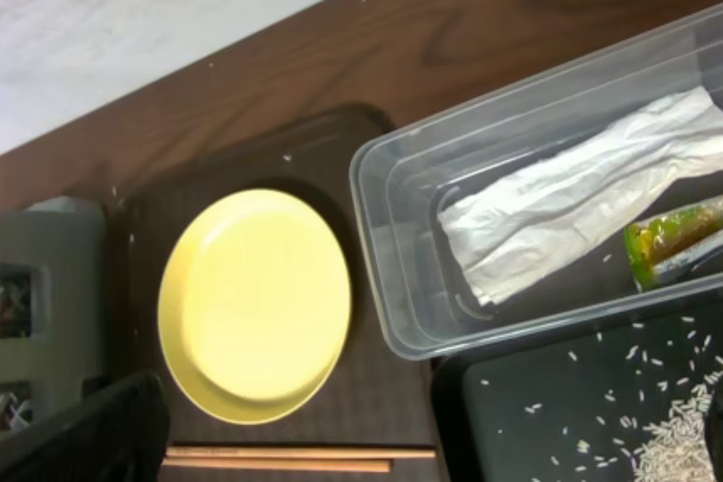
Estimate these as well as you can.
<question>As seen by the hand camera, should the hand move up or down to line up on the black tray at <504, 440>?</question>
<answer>down</answer>
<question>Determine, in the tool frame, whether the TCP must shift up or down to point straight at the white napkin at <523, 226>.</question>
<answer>down</answer>
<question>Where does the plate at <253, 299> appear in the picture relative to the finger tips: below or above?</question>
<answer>Above.</answer>
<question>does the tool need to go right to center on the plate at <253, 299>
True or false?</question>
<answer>False.</answer>
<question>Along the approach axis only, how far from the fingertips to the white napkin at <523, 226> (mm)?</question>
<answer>270</answer>
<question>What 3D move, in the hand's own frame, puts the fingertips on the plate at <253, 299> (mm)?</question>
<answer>left by 150 / down by 178 / forward by 317</answer>
